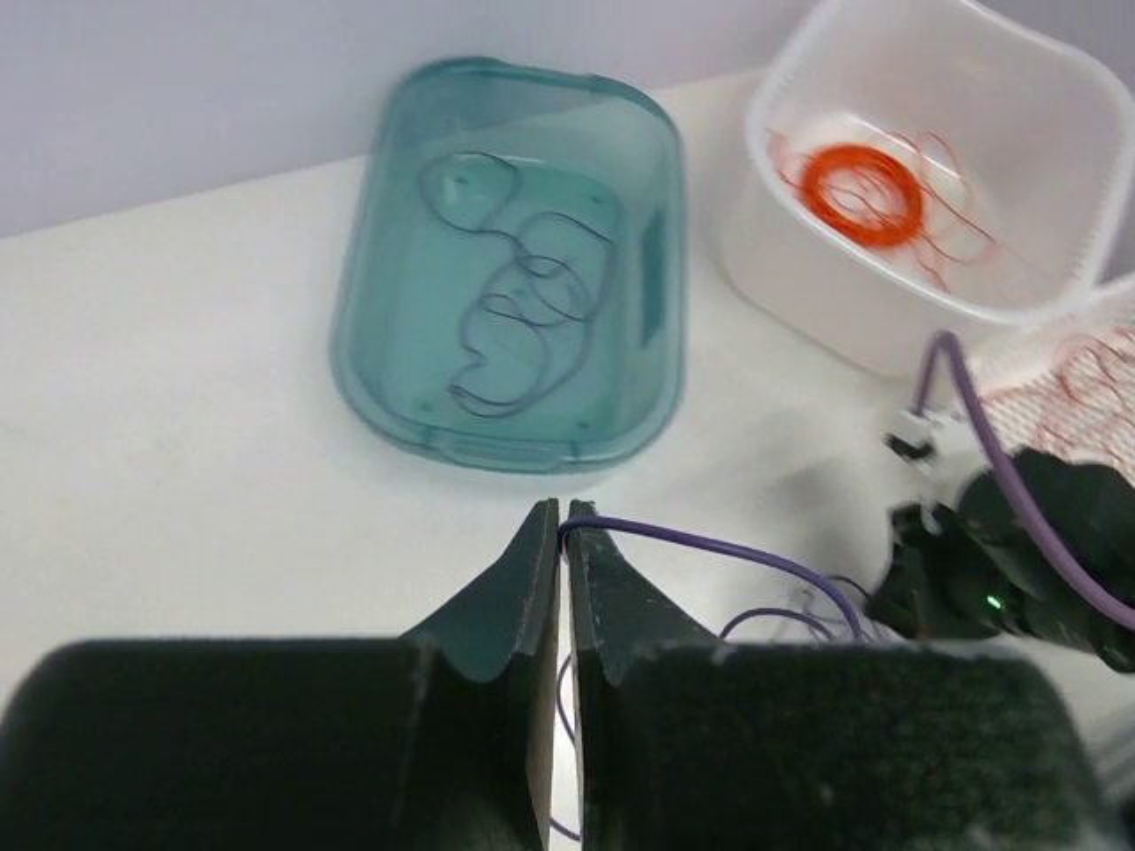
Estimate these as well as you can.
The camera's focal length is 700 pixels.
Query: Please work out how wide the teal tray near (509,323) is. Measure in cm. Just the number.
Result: 25.3
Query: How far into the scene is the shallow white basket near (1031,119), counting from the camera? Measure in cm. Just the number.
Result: 65.8
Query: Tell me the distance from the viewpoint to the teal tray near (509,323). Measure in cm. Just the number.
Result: 59.9
